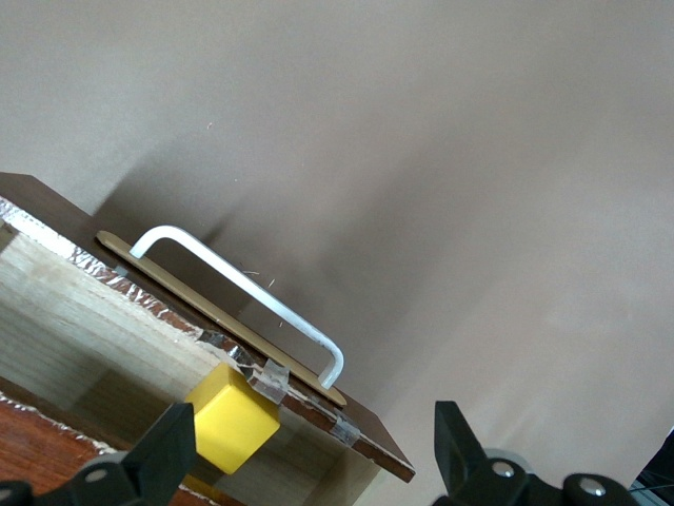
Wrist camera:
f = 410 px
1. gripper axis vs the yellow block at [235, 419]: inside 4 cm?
no
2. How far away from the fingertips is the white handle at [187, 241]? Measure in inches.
Close to 5.8 in.
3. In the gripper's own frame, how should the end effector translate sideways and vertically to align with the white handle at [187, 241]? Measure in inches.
Shift 3.4 in left and 2.5 in up.
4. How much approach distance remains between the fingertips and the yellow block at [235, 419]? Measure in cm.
That'd be 10.4 cm.
